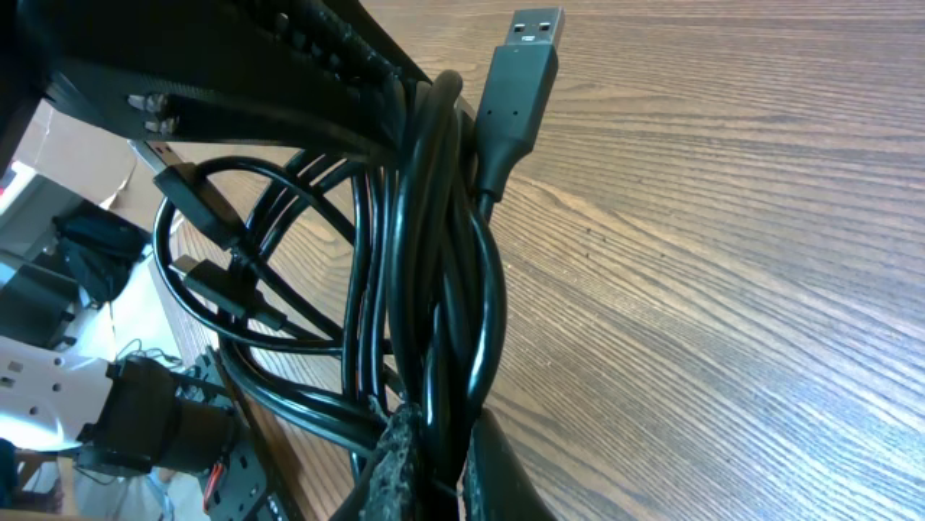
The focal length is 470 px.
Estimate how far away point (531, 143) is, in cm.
10.1
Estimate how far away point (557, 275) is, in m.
0.388
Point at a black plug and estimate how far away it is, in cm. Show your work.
Location: (525, 62)
Opposite edges: (484, 90), (543, 109)
Span in the image = √((543 − 484)² + (109 − 90)²) = 62 px
Real span ≈ 1.4 cm
Distance from the camera = focal length × real span ÷ span in the image = 470 × 1.4 ÷ 62 = 10.6 cm
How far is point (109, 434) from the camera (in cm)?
36.3
